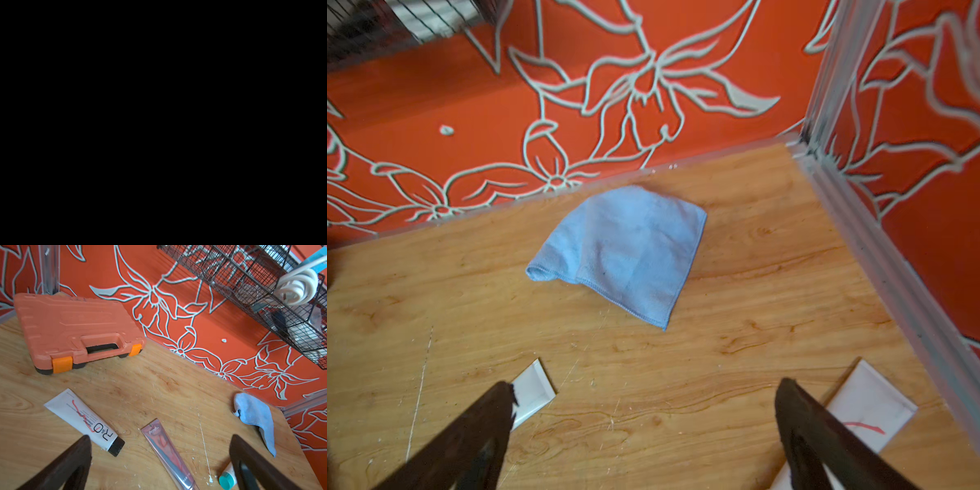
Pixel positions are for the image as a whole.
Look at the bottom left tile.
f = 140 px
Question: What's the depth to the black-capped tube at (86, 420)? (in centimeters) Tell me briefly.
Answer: 25.4 centimetres from the camera.

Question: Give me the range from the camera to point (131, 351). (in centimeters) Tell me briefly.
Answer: About 40.0 centimetres.

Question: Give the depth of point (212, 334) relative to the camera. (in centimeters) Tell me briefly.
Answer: Somewhere near 53.6 centimetres.

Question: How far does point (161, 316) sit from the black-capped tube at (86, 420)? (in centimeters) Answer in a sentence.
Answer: I get 38.8 centimetres.

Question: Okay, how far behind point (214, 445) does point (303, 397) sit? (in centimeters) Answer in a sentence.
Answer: I'd say 31.5 centimetres.

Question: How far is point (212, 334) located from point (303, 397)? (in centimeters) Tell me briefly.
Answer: Just about 59.5 centimetres.

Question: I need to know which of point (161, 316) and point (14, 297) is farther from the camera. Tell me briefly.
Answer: Looks like point (161, 316).

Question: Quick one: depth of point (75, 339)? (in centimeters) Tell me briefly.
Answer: Approximately 29.3 centimetres.

